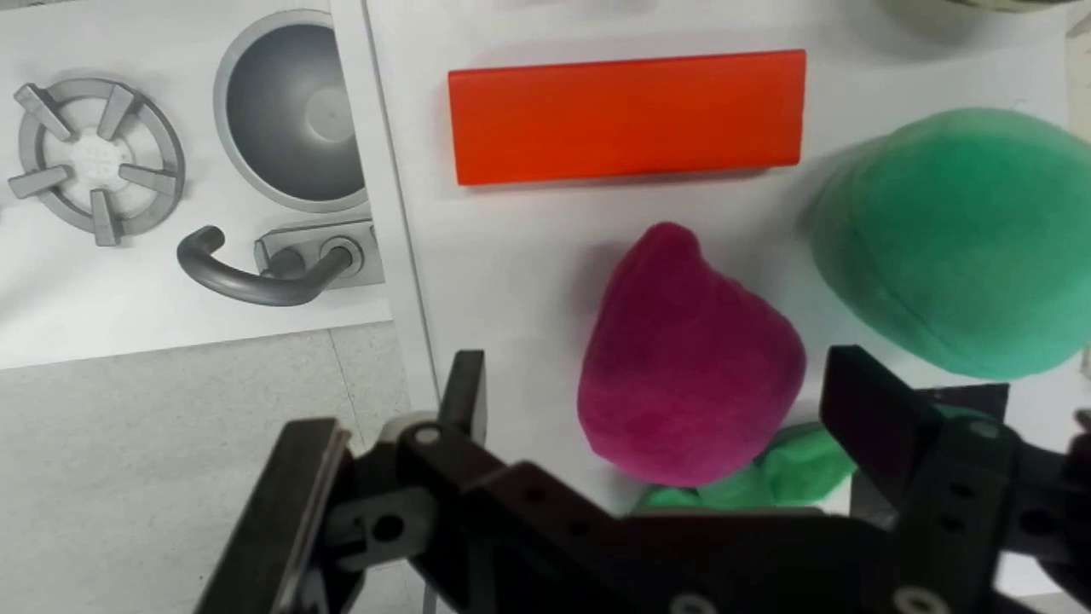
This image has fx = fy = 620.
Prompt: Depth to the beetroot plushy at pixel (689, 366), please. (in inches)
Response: The camera is separated from the beetroot plushy at pixel (689, 366) by 6.1in.

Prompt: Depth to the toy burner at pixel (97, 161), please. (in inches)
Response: The camera is separated from the toy burner at pixel (97, 161) by 20.7in.

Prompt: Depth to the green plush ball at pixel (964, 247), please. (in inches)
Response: The camera is separated from the green plush ball at pixel (964, 247) by 5.3in.

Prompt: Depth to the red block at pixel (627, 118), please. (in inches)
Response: The camera is separated from the red block at pixel (627, 118) by 6.4in.

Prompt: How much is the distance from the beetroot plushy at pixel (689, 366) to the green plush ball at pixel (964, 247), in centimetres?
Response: The actual distance between the beetroot plushy at pixel (689, 366) and the green plush ball at pixel (964, 247) is close to 6.4cm.

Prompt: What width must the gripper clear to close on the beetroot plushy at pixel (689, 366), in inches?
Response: To fit around the beetroot plushy at pixel (689, 366), the fingers should spread 2.2in.

